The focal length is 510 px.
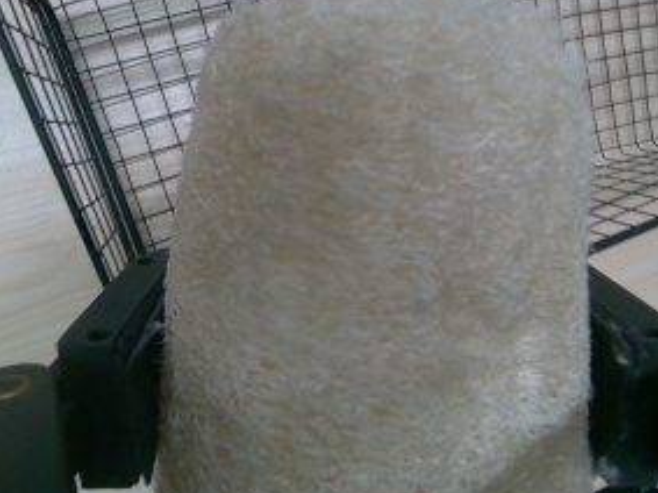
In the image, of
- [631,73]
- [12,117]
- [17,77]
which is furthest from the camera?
[631,73]

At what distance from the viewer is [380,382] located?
0.061 meters

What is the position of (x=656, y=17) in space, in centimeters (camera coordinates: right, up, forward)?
(18.3, 12.9, 29.1)

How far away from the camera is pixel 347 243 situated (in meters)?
0.061

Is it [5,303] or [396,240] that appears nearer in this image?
[396,240]

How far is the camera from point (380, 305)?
6.1cm

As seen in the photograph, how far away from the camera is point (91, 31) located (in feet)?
0.660

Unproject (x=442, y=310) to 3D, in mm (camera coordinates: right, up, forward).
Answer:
(14, -8, 62)

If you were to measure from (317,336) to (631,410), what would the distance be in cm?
4.5

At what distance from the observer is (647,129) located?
30.4 centimetres

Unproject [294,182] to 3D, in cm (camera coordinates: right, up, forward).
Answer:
(-0.4, 0.8, 6.2)

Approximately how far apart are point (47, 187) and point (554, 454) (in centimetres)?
21.1

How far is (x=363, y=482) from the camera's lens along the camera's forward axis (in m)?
0.062

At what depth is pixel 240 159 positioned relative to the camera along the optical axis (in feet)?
0.210

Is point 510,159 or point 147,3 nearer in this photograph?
point 510,159

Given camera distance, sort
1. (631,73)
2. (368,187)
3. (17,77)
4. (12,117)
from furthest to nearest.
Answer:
1. (631,73)
2. (12,117)
3. (17,77)
4. (368,187)

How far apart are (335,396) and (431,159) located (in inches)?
1.21

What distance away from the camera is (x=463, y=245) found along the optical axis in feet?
0.205

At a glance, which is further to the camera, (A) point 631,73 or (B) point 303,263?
(A) point 631,73

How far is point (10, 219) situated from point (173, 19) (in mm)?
109

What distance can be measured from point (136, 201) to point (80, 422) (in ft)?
0.549

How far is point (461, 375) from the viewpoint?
6.3 centimetres

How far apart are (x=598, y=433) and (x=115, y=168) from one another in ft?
0.656
